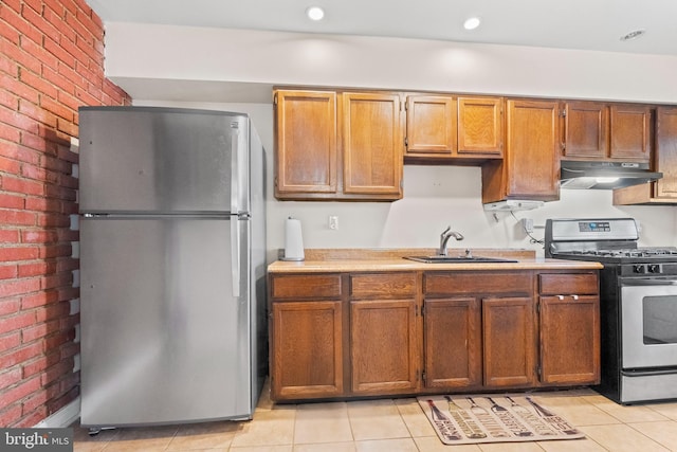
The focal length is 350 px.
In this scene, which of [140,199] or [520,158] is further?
[520,158]

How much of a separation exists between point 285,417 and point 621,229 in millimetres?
2996

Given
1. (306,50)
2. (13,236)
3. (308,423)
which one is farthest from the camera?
(306,50)

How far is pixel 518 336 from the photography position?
228 centimetres

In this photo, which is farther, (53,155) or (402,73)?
(402,73)

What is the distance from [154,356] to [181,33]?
6.74 ft

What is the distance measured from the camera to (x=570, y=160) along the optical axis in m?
2.69

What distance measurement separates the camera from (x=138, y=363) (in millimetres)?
1861

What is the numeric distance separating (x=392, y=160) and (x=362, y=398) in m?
1.62

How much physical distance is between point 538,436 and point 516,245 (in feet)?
5.07

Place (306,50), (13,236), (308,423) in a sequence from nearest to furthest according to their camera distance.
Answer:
(13,236)
(308,423)
(306,50)

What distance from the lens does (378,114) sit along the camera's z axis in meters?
2.54

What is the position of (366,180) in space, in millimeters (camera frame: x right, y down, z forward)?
(201, -326, 2537)

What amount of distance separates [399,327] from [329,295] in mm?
482

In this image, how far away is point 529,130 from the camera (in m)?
2.64

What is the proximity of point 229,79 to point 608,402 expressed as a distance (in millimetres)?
3243

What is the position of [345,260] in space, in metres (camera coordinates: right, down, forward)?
(0.05, 0.26, 2.68)

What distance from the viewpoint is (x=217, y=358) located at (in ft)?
6.29

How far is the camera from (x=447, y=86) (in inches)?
101

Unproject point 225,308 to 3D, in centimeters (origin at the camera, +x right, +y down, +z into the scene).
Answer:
(-61, 45, 192)

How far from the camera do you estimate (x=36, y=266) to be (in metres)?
1.78

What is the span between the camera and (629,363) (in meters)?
2.22

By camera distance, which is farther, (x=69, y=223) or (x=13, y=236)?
(x=69, y=223)
